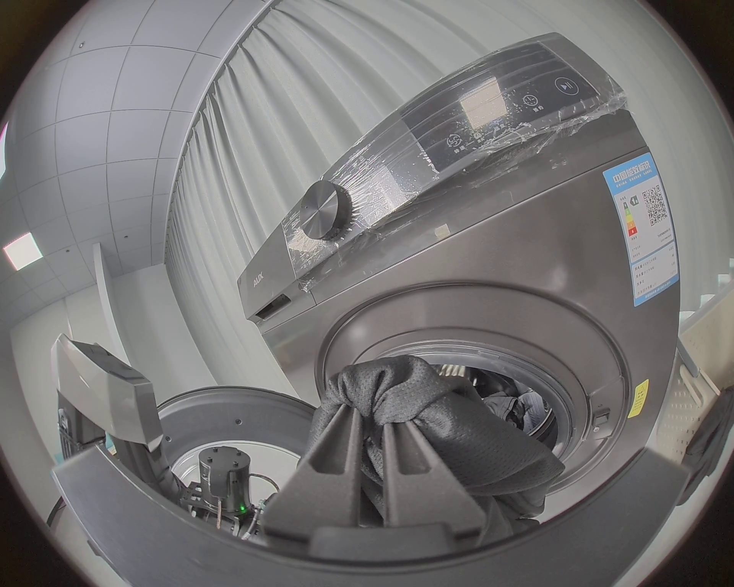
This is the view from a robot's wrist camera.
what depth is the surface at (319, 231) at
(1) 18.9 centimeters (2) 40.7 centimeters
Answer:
1
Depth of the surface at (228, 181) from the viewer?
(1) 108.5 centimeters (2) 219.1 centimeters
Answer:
1
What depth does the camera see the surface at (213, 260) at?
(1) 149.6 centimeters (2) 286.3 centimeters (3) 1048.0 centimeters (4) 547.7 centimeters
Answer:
1
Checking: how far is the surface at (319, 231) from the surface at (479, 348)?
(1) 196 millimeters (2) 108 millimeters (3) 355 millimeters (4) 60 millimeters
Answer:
1
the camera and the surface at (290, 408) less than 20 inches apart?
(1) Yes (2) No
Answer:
1
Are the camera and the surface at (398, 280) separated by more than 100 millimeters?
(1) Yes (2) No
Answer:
1
